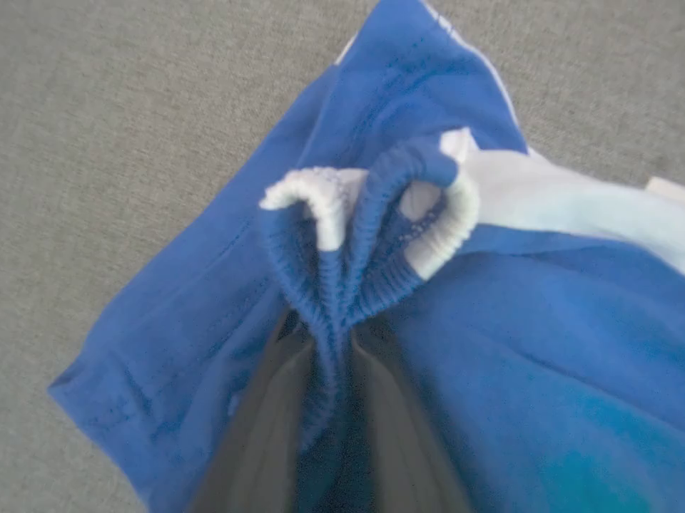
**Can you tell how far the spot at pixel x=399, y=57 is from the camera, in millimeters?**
97 mm

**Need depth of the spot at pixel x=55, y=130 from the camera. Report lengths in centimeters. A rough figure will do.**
12 cm

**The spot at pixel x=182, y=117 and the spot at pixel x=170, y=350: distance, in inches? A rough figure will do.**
3 in

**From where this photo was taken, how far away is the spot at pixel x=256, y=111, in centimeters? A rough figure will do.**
11 cm

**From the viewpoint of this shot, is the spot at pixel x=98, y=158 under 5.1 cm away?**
no

